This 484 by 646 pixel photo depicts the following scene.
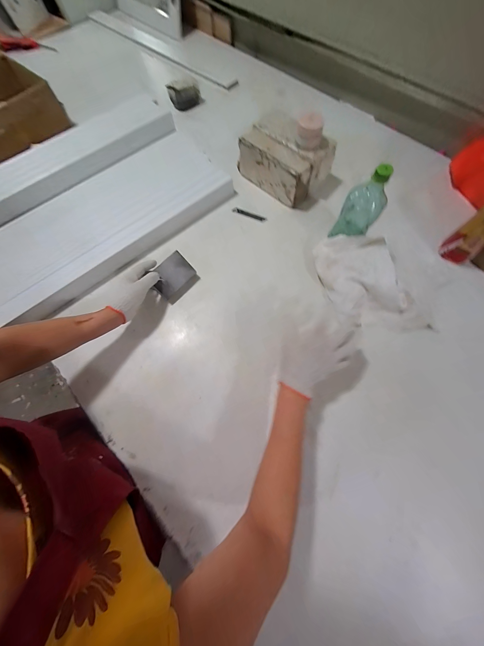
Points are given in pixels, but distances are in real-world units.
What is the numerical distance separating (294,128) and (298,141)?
2.9cm

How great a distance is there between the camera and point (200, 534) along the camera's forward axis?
1.319 feet

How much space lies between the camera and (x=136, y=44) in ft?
3.321

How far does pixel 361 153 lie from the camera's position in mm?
878

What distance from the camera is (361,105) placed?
0.811 m

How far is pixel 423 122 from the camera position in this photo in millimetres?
730

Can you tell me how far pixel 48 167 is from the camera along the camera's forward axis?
61.7 cm

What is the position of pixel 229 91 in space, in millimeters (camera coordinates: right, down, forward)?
(-44, -829, 835)

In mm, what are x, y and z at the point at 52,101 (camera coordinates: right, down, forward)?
(-572, -667, 703)

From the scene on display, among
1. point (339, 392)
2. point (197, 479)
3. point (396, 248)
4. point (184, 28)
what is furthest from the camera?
point (184, 28)

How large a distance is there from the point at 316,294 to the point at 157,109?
2.409 ft

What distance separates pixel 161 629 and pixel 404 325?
587 millimetres

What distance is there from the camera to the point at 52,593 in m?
0.150

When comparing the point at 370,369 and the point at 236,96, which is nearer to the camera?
the point at 370,369

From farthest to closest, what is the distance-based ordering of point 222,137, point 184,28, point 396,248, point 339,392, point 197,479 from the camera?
point 184,28, point 222,137, point 396,248, point 339,392, point 197,479

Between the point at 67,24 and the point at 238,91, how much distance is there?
0.967 m

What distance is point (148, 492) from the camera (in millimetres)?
428

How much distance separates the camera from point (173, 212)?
0.598 meters

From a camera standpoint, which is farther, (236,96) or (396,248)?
(236,96)

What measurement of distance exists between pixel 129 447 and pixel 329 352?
421 millimetres

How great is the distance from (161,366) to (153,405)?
79 millimetres

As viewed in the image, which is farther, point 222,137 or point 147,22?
point 147,22

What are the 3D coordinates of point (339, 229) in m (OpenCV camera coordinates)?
(0.221, -0.213, 0.529)
